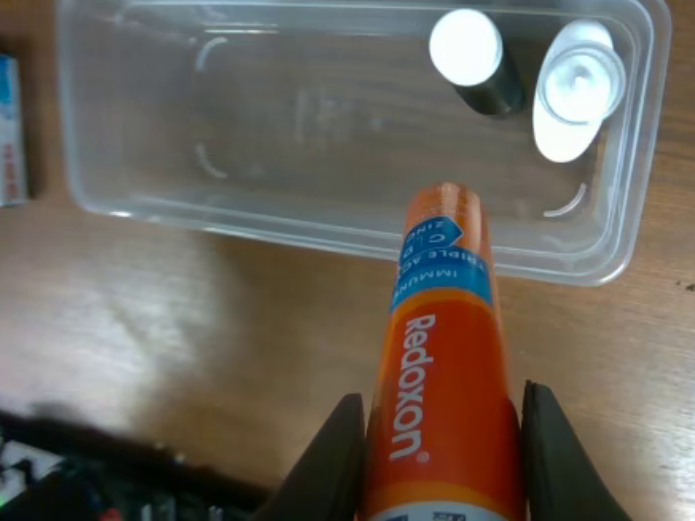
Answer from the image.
Query: Swinging the camera right or left would put the white cap located at (467, 45) farther from the centre of view. Which is it?
Result: left
Query: Would panning the wrist camera slightly right bring the white cap located at (467, 45) nearer the image centre?
Result: yes
